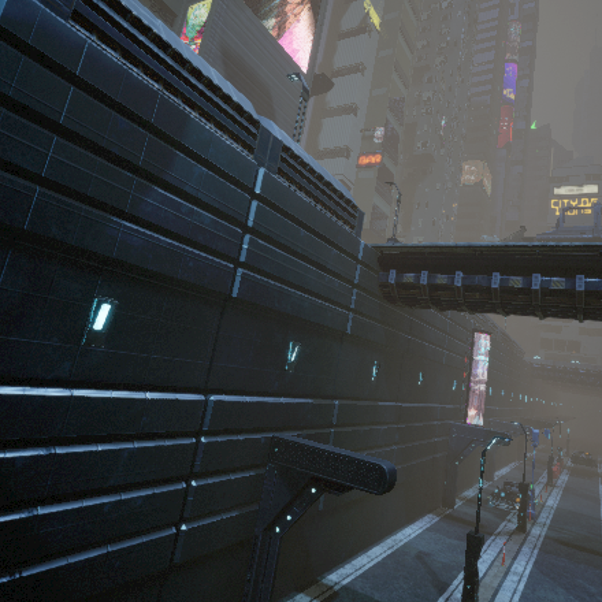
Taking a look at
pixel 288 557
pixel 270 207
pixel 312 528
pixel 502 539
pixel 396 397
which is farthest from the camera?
pixel 502 539

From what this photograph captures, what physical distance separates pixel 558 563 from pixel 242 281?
2010 centimetres

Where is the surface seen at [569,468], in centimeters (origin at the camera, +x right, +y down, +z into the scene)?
(3198, 1984, 4969)

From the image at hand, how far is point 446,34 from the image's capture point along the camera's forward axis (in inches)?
2817

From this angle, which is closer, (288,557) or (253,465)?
(253,465)

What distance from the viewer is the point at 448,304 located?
16797 millimetres

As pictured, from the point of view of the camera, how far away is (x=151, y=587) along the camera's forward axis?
10.2 meters

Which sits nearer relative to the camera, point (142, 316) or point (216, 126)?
point (142, 316)

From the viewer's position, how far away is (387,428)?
63.3 feet

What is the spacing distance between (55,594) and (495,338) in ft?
127

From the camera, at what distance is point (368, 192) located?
5295 centimetres

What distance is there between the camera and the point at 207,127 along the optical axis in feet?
33.2

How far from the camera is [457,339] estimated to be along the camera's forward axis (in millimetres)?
28132

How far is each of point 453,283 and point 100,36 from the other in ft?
41.5

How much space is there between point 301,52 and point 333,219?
957 inches

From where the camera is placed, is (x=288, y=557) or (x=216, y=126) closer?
(x=216, y=126)

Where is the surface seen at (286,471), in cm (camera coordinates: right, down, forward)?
(-31, 454, 1223)

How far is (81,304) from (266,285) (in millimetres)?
4766

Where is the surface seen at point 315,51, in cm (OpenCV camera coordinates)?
(116, -1877, 3181)

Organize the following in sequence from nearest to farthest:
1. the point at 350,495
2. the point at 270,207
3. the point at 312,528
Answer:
the point at 270,207 < the point at 312,528 < the point at 350,495

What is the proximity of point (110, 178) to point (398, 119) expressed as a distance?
56856 mm

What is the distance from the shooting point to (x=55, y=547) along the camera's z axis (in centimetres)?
828

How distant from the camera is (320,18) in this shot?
105 feet
